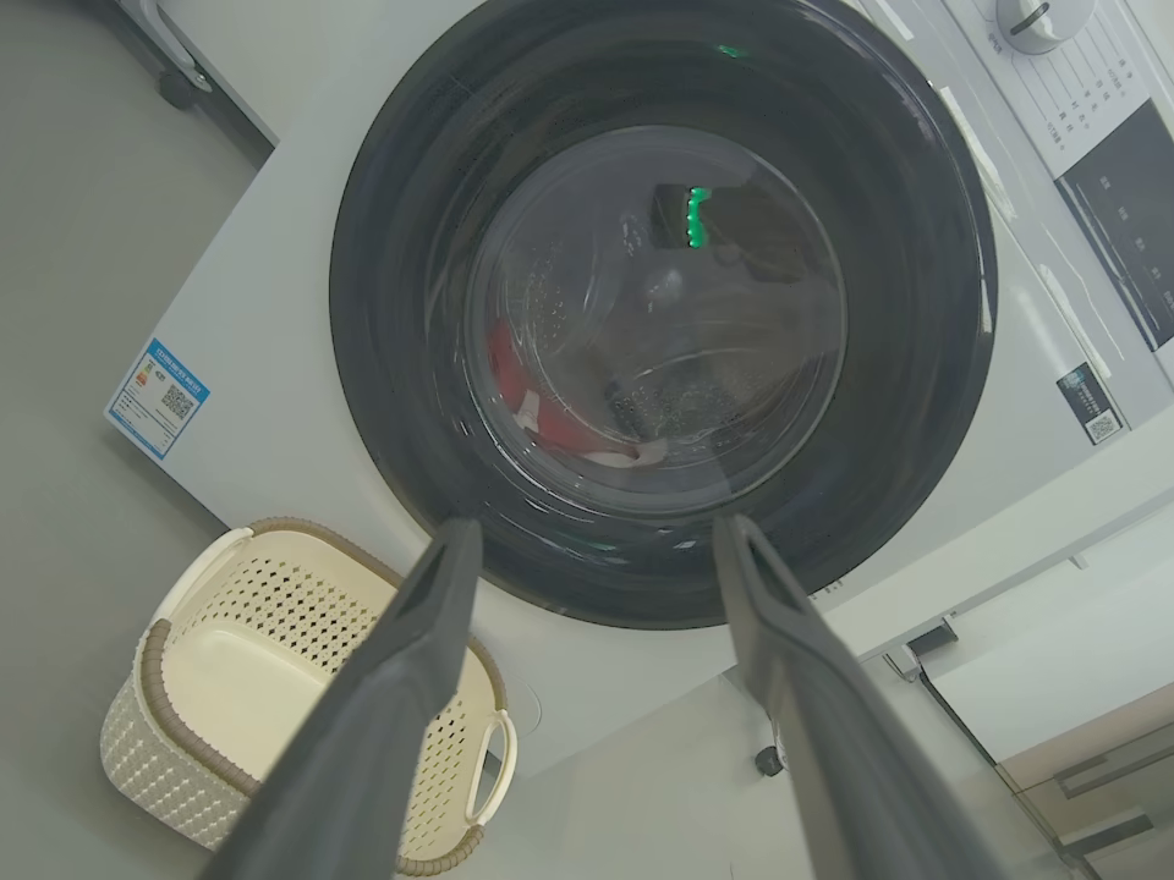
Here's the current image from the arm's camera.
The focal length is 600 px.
object width the blue sticker at (163, 395) - 60 mm.
range the blue sticker at (163, 395) to the basket at (276, 600) - 194 mm.
